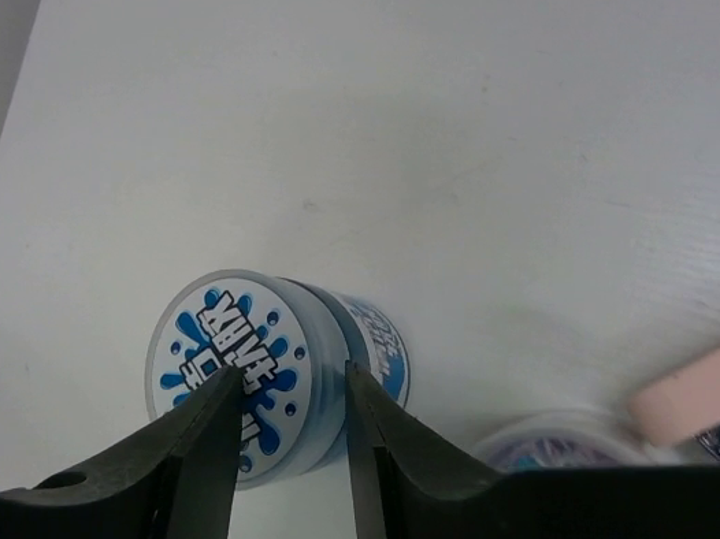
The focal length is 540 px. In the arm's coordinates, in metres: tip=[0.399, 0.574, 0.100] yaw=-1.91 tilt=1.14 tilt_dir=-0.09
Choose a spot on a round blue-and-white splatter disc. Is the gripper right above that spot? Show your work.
Round blue-and-white splatter disc: pixel (278, 348)
Spot straight below the gripper: (294, 376)
Offset right in the picture ≈ 0.000 m
Offset up in the picture ≈ 0.007 m
Picture right, in the arm's axes = (cos(yaw), sin(yaw)) = (cos(-1.91), sin(-1.91)) = (-0.333, -0.943)
Picture up, in the arm's axes = (-sin(yaw), cos(yaw)) = (0.943, -0.333)
Move = offset right × picture right + offset up × picture up = 0.000 × (-0.333, -0.943) + 0.007 × (0.943, -0.333) = (0.007, -0.002) m
Target = tip + move = (0.399, 0.574) + (0.007, -0.002) = (0.406, 0.572) m
Length of the move = √(0.007² + (-0.002)²) = 0.007 m
Lined up (within 0.02 m)? 0.007 < 0.02, so yes
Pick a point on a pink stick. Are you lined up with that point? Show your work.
Pink stick: pixel (691, 390)
Spot straight below the gripper: (294, 376)
Offset right in the picture ≈ 0.094 m
Offset up in the picture ≈ -0.006 m
Picture right, in the arm's axes = (cos(yaw), sin(yaw)) = (cos(-1.91), sin(-1.91)) = (-0.333, -0.943)
Picture up, in the arm's axes = (-sin(yaw), cos(yaw)) = (0.943, -0.333)
Move = offset right × picture right + offset up × picture up = 0.094 × (-0.333, -0.943) + (-0.006) × (0.943, -0.333) = (-0.037, -0.087) m
Target = tip + move = (0.399, 0.574) + (-0.037, -0.087) = (0.362, 0.487) m
Length of the move = √((-0.037)² + (-0.087)²) = 0.095 m
Lined up (within 0.02 m)? 0.095 ≥ 0.02, so no
